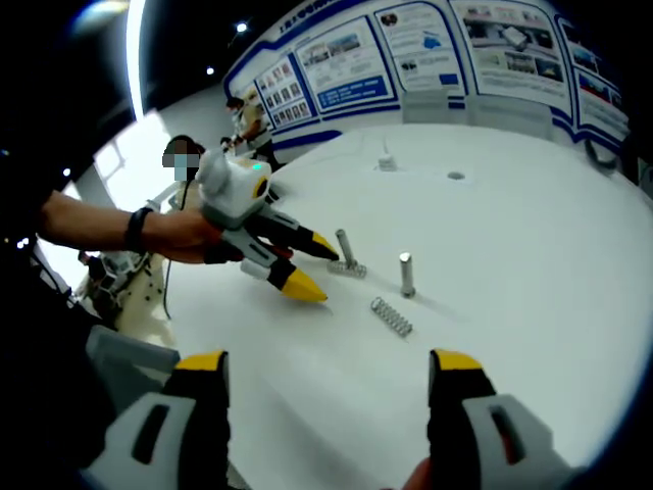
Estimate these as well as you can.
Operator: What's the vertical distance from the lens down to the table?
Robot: 202 mm
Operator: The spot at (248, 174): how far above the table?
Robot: 164 mm
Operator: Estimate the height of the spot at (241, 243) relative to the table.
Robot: 107 mm
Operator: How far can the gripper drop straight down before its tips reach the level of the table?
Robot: 78 mm
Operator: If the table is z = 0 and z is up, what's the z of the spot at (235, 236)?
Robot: 114 mm
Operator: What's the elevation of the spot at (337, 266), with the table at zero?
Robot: 0 mm
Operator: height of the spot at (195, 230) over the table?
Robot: 140 mm
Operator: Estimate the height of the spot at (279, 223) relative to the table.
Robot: 85 mm
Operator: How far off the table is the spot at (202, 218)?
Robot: 146 mm
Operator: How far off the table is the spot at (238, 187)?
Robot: 159 mm
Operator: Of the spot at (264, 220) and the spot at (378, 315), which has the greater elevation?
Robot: the spot at (264, 220)
